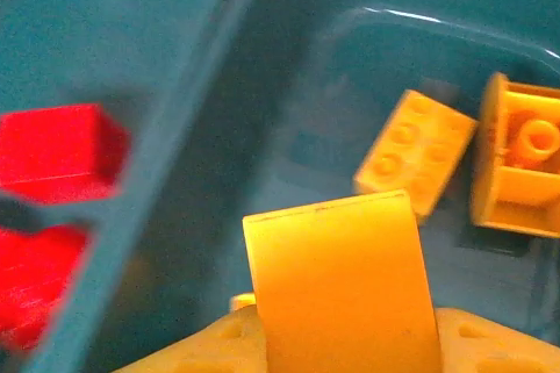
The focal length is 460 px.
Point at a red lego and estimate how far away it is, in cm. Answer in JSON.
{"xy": [55, 155], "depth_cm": 18.1}
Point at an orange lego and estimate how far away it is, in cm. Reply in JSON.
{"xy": [416, 152], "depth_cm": 18.7}
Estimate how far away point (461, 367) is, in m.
0.067
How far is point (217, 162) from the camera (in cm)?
17.3
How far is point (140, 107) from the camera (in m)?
0.221
